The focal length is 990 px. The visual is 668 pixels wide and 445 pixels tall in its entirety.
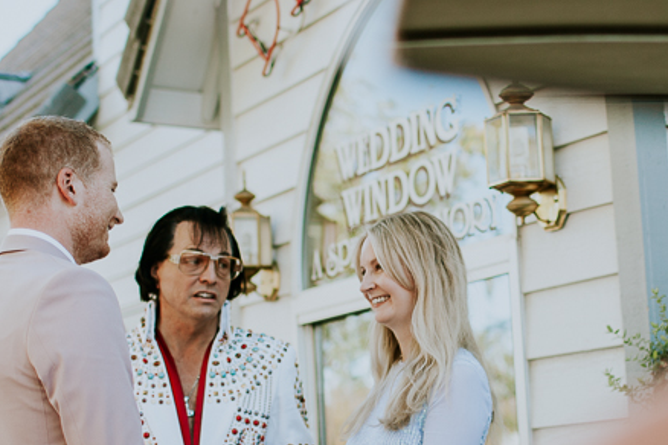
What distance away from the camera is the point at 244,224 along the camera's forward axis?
520cm

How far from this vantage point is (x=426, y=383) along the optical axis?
7.71 feet

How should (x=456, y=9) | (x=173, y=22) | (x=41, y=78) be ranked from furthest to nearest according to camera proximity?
(x=41, y=78), (x=173, y=22), (x=456, y=9)

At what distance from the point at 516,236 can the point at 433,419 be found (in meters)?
1.67

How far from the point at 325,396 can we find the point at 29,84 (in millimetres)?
6481

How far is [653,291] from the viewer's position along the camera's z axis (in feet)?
10.7

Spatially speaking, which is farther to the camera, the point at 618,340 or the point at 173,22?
the point at 173,22

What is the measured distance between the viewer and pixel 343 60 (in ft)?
16.0

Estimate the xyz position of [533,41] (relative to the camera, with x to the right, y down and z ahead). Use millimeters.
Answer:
(120, -108, 594)

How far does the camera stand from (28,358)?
1803mm

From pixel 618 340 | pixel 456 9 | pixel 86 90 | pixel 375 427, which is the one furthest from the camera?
pixel 86 90

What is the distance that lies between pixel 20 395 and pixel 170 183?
481 centimetres

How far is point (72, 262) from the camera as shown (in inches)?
76.7

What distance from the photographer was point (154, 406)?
2.74 metres

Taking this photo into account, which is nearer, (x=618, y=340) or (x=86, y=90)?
(x=618, y=340)

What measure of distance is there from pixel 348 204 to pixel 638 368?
1.91 m

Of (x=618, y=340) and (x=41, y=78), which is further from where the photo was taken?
(x=41, y=78)

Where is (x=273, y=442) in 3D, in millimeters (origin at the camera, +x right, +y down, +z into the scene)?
(-168, 619, 2772)

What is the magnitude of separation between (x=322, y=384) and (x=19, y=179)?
3.14 meters

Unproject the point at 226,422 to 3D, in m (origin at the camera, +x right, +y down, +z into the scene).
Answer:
(-0.29, 0.55, 2.72)

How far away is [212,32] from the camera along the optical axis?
19.3 ft

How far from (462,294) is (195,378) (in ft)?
2.61

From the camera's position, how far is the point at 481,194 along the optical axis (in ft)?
13.5
